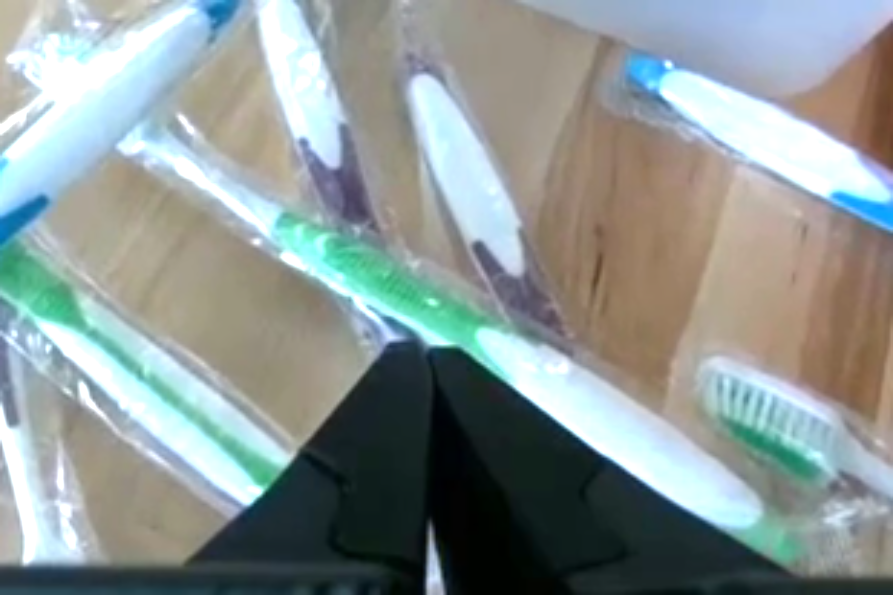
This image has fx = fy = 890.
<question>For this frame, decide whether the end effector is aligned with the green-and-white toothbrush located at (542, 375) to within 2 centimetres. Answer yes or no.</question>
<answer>no</answer>
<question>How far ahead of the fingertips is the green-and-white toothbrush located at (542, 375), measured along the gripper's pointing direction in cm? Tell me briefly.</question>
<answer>5.9 centimetres.</answer>
